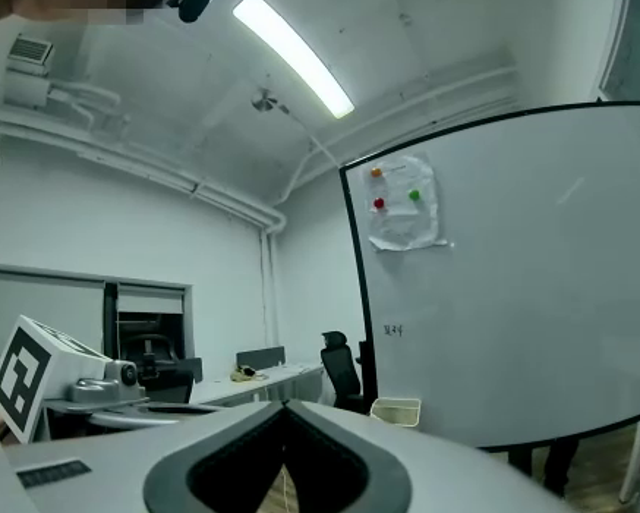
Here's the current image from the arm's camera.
[request] If I'm looking through this camera, how far away is pixel [205, 201]?
[reply] Approximately 2.61 metres
[request] What's the camera's distance to pixel [246, 232]?
[reply] Approximately 3.09 metres
[request] Work out how far pixel [258, 141] is from the camera's viewpoint.
[reply] Approximately 2.73 metres
[request] How far away does pixel [347, 318] sit from the point where this was shot?
[reply] Approximately 2.64 metres
